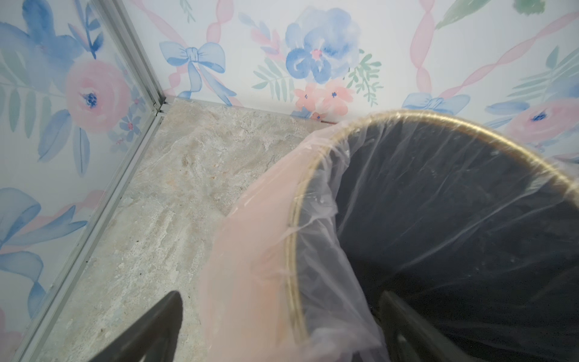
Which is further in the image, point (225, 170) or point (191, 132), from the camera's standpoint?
point (191, 132)

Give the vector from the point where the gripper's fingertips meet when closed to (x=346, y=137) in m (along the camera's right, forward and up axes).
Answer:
(0.043, 0.048, 0.082)

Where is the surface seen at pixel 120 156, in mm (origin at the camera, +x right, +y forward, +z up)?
(-364, 447, 60)

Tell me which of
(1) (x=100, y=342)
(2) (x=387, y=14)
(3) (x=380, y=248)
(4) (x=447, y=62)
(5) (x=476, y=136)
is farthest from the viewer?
(4) (x=447, y=62)

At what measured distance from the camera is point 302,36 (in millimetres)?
392

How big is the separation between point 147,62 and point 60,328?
1.586 ft

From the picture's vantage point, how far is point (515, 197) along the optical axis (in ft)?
0.52

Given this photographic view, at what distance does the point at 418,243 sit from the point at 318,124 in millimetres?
357

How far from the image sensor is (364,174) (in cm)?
17.8

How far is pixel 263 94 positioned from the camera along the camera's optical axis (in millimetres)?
503

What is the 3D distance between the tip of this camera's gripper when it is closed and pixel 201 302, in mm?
269

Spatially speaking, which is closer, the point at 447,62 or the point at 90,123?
the point at 90,123

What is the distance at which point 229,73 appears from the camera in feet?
1.54

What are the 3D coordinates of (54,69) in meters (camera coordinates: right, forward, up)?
(-0.351, 0.307, 0.165)

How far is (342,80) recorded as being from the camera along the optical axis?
0.45m

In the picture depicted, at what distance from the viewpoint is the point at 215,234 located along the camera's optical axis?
363 millimetres

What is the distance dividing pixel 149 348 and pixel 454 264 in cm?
25.4

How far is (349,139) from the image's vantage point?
0.477ft

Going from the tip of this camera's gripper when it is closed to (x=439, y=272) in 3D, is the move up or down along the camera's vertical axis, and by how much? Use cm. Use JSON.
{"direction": "down", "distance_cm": 3.7}

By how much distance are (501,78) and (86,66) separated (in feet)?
2.63

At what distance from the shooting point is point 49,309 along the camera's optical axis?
31.1 cm

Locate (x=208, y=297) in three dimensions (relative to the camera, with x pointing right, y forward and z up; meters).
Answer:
(-0.114, 0.300, -0.156)

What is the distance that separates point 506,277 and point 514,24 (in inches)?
16.93

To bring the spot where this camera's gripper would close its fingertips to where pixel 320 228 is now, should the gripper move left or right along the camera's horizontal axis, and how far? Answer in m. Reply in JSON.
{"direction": "right", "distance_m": 0.019}

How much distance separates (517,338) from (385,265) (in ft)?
0.38

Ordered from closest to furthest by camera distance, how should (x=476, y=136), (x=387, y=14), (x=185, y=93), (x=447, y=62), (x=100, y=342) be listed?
(x=476, y=136) → (x=100, y=342) → (x=387, y=14) → (x=447, y=62) → (x=185, y=93)

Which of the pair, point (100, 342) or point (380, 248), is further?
point (100, 342)
